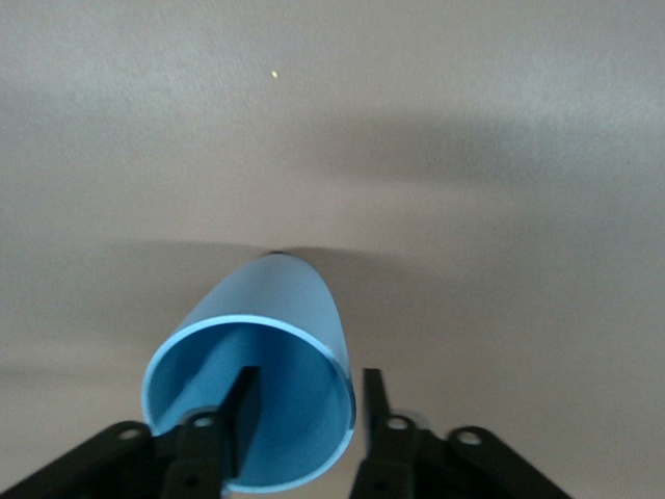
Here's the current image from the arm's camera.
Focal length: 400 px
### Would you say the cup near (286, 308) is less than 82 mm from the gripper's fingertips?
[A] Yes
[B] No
A

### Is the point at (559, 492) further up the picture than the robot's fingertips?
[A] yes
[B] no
B

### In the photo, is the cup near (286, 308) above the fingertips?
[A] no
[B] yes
B

